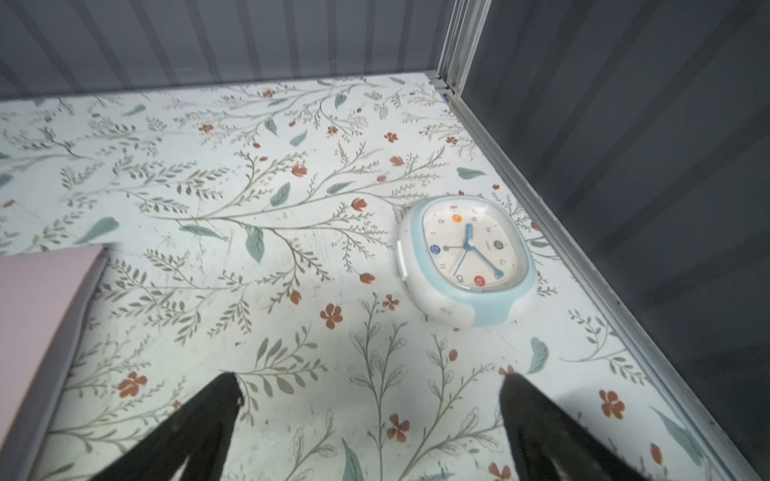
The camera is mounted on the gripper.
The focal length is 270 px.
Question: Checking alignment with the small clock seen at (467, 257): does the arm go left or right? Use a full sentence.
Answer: To bring the tool in line with the small clock seen at (467, 257), nudge it right.

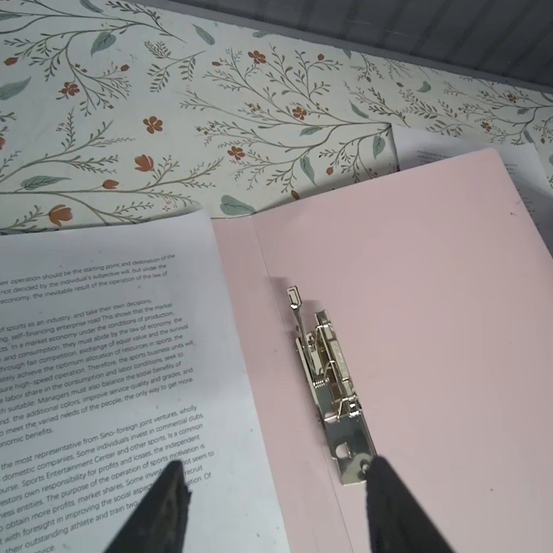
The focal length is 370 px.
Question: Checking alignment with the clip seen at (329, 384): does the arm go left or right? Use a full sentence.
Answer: To bring the tool in line with the clip seen at (329, 384), nudge it right.

